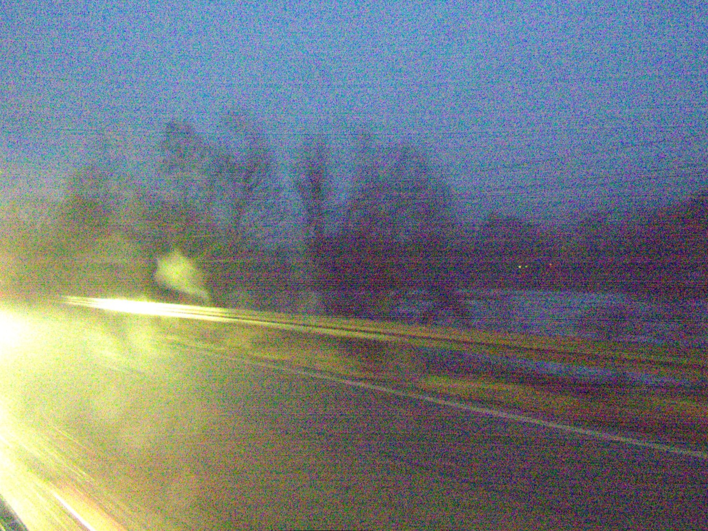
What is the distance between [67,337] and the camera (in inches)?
392

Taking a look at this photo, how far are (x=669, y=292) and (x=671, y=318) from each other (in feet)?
8.15

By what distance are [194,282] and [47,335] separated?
38.2m

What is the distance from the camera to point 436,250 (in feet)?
96.9

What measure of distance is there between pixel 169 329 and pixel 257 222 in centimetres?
3752

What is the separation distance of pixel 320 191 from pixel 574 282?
32088 millimetres

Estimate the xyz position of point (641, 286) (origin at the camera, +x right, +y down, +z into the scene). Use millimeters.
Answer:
(19562, 1387, 31414)

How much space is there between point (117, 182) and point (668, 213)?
259 ft

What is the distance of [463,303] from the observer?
40.6 metres

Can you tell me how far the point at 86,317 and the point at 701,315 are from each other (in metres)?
36.8

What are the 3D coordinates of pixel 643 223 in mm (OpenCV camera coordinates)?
(18788, -2690, 29986)

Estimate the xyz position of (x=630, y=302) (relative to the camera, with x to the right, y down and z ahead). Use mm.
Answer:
(17794, 2328, 29687)

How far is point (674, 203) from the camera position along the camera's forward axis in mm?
29014

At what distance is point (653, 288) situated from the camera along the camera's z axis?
3062cm

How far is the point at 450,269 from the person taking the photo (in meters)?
31.4

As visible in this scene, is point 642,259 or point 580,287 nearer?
point 580,287

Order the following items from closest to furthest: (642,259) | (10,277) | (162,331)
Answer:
(162,331) < (642,259) < (10,277)

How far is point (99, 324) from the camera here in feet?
42.4

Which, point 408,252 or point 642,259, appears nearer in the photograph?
point 408,252

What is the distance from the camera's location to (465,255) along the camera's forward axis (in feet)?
95.6

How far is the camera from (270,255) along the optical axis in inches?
1796

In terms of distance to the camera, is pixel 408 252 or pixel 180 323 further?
pixel 408 252

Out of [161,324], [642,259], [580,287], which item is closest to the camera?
[161,324]
